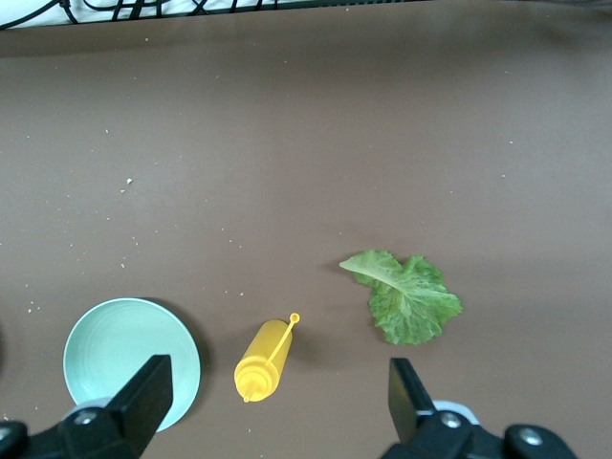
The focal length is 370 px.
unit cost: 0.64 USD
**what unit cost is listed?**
0.64 USD

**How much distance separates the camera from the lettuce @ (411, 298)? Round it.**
roughly 0.49 m

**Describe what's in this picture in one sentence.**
Two black gripper fingers reach over a brown surface holding a light teal round dish, a yellow squeeze bottle and a green lettuce leaf.

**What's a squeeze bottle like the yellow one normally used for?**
It's normally used for dispensing a condiment or sauce such as mustard.

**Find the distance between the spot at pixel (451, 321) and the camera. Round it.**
roughly 0.51 m

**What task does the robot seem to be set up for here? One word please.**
Manipulation

